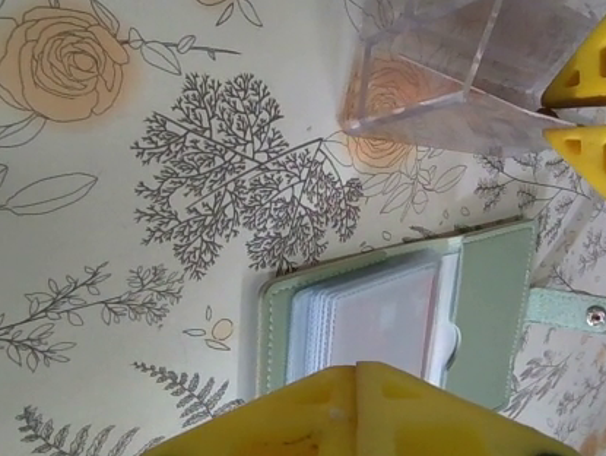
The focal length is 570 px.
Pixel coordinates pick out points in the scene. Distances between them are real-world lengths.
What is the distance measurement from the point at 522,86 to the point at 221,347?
154mm

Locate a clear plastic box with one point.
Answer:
[495,16]

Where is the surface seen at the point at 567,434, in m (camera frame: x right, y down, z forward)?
(0.183, 0.143, 0.390)

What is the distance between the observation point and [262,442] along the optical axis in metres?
0.075

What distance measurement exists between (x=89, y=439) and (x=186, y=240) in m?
0.060

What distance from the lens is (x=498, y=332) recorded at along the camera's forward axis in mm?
275

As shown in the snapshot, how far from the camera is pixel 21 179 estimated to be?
0.135 meters

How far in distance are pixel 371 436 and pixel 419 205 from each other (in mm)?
162

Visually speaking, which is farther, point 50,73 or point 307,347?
point 307,347

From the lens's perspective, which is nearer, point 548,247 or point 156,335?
point 156,335

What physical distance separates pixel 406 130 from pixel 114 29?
100 millimetres

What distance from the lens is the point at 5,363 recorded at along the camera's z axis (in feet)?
0.478

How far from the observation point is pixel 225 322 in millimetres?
182

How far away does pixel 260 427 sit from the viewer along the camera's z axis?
0.243ft

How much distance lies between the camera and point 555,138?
173mm

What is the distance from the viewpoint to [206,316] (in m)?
0.178

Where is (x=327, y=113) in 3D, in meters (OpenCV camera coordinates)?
(0.008, -0.037, 0.182)
